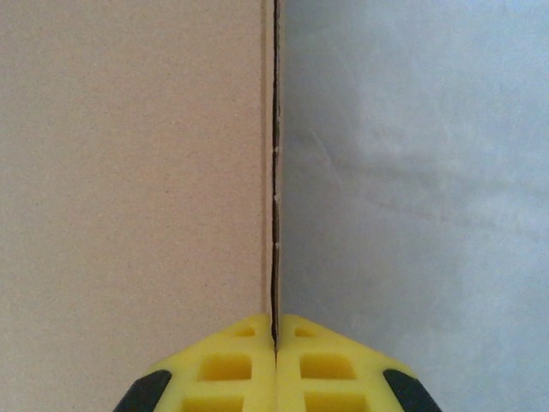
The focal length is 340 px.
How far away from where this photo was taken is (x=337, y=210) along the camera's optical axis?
13.9cm

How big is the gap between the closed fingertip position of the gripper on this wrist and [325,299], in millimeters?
55

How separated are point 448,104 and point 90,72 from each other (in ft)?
0.52

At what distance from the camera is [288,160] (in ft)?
0.47

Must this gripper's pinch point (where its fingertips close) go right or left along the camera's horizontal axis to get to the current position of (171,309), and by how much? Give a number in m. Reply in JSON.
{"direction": "left", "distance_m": 0.046}

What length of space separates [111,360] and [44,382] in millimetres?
39

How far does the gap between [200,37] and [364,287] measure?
12.8 centimetres

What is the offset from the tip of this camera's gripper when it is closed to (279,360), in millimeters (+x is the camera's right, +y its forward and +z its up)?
(0, -25, 4)

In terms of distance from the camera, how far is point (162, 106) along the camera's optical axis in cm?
15.2

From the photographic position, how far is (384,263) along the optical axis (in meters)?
0.13

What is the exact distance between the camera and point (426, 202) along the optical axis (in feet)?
0.42

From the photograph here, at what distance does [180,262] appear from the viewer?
5.93 inches

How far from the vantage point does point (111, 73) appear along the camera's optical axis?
0.514 ft

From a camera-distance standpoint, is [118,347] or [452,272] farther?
[118,347]

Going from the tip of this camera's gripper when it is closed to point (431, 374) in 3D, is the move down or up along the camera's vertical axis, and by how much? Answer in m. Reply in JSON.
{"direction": "down", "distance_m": 0.031}

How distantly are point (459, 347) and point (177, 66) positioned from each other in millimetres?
164

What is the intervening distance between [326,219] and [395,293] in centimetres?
4.0

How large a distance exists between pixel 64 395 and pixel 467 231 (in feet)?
0.65

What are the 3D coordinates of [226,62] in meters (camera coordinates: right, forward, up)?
(-0.019, 0.146, 0.063)

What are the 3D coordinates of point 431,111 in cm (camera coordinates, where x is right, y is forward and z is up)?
(6.0, 12.5, 3.6)

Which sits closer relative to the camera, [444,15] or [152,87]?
[444,15]

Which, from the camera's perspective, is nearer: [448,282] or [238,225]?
[448,282]

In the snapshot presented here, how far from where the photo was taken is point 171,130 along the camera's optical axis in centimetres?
15.1

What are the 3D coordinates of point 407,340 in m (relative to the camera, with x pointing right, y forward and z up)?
(0.055, 0.133, -0.053)

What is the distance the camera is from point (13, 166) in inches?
6.39
